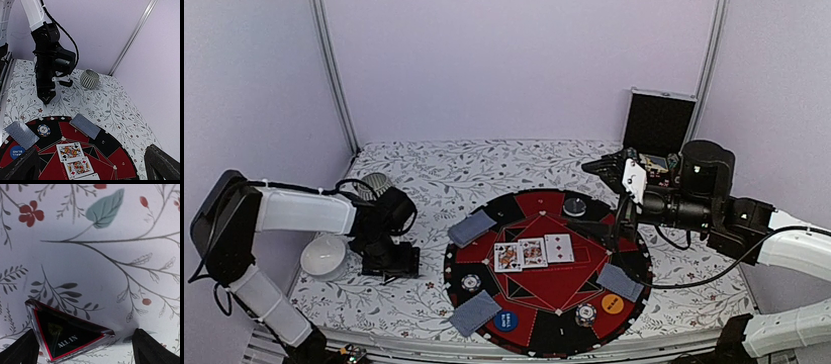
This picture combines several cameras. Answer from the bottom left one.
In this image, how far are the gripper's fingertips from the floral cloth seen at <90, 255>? 6.4 centimeters
